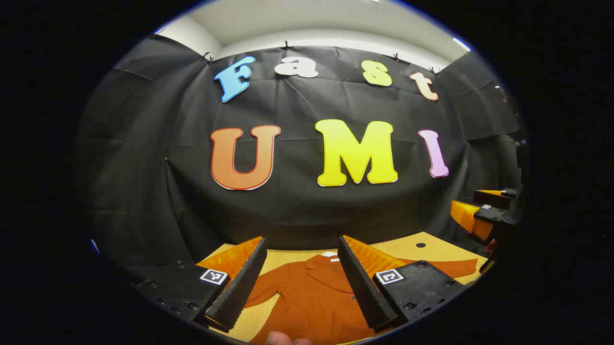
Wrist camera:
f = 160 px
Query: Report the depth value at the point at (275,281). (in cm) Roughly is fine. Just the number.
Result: 35
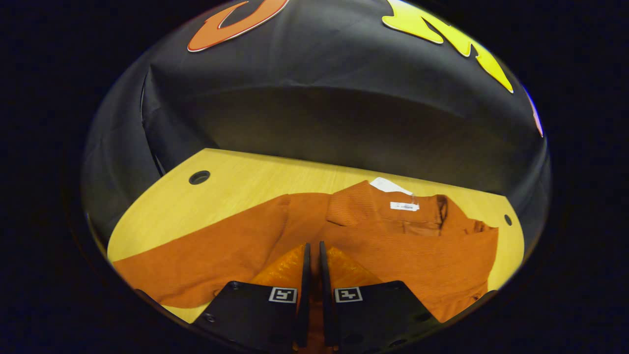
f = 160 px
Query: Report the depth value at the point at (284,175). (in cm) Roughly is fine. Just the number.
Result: 29
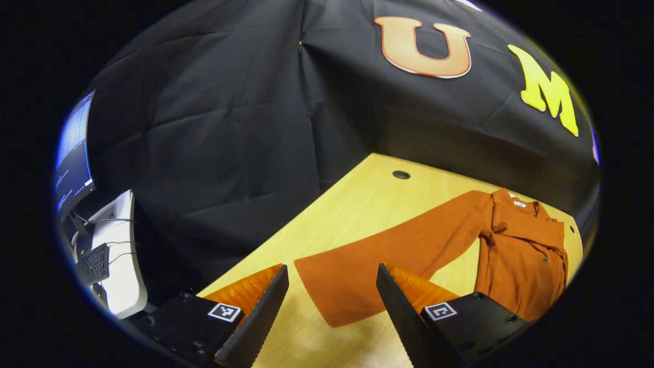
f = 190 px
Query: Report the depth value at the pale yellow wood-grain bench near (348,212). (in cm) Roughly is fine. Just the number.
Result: 33
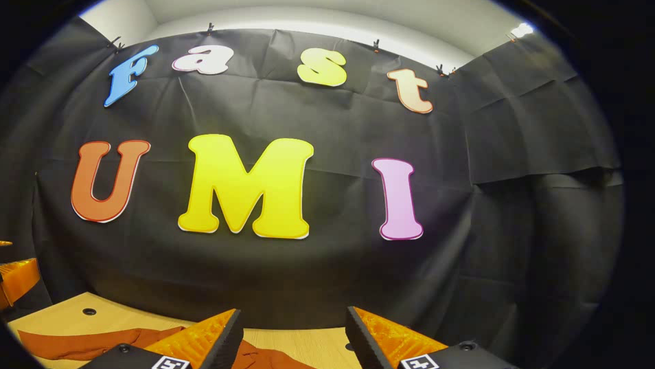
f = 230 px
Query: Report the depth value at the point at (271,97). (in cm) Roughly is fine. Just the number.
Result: 66
